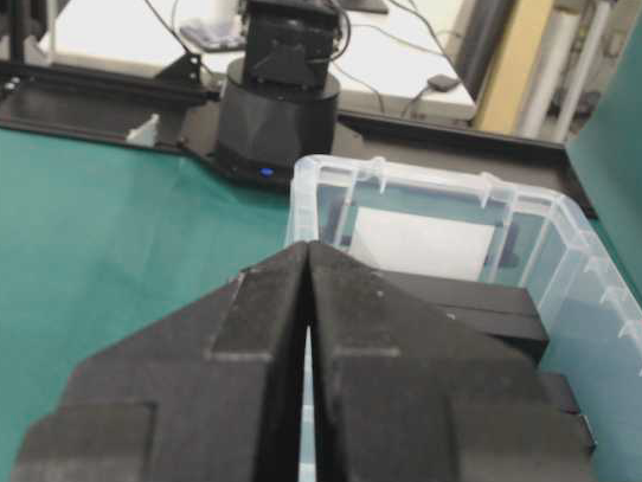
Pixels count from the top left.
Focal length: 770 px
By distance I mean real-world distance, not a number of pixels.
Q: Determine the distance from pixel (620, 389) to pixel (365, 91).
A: 788 millimetres
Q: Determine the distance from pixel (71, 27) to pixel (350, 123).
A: 470 millimetres
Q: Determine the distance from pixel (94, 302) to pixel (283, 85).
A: 308 millimetres
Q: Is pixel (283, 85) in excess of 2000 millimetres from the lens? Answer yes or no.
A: No
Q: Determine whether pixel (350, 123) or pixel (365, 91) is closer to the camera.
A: Pixel (350, 123)
